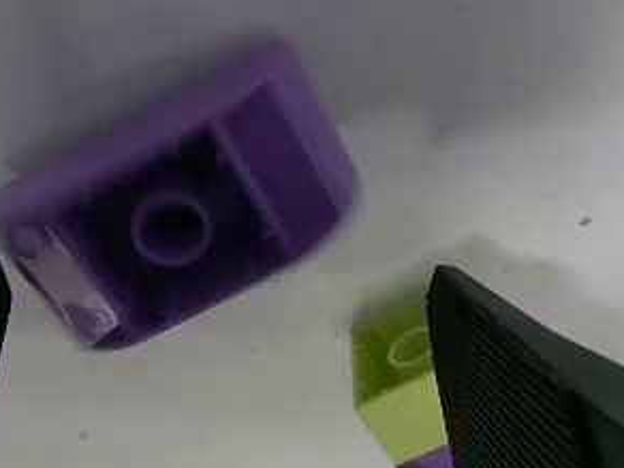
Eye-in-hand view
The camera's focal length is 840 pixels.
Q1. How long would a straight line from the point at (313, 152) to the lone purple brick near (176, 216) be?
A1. Roughly 26 mm.

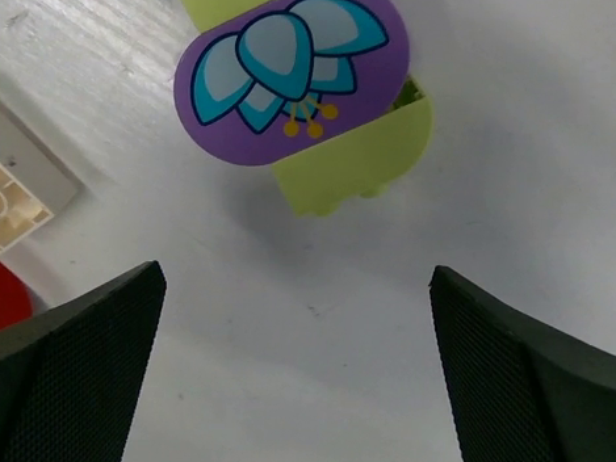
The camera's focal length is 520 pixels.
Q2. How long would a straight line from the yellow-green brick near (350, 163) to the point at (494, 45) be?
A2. Roughly 62 mm.

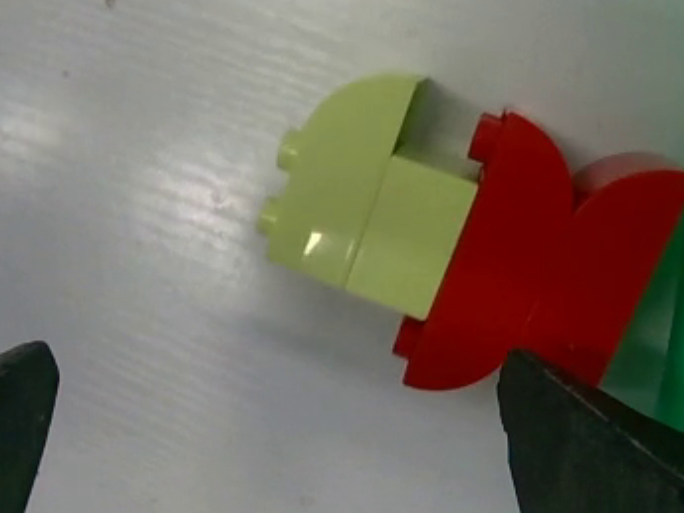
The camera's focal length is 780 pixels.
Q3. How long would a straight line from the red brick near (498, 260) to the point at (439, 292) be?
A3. Roughly 14 mm.

